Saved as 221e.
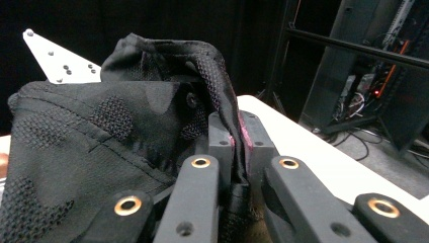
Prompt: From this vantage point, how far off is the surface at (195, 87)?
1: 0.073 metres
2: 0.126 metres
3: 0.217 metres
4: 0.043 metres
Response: 2

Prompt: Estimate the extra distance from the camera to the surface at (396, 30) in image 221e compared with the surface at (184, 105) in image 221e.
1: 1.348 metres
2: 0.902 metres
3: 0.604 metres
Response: 1

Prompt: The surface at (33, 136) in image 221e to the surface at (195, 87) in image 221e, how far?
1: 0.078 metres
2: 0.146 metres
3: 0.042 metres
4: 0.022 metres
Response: 1

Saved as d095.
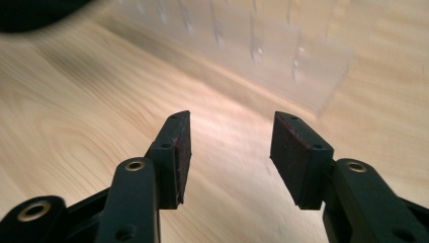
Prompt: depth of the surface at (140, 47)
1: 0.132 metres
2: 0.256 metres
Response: 2

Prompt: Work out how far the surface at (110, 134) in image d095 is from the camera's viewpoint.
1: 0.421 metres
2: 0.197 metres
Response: 2

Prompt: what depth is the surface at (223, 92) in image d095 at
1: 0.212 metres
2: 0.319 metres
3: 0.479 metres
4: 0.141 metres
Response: 1

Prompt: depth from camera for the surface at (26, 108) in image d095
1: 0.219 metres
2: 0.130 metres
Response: 1

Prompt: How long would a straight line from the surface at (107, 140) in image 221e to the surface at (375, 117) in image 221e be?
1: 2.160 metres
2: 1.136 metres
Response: 1

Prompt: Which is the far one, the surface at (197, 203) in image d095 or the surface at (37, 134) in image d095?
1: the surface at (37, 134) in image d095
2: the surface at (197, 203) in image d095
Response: 1

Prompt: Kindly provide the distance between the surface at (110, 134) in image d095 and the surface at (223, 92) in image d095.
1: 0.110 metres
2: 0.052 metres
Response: 1

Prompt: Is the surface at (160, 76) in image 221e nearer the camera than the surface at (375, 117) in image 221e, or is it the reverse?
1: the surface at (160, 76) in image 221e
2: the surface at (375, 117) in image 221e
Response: 1

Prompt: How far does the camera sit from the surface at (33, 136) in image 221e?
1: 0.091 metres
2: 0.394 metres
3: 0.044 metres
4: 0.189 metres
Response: 1

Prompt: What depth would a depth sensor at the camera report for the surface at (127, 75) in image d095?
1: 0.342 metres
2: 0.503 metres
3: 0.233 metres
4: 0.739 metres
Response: 3

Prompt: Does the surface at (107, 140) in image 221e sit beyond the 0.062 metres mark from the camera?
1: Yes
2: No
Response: 1

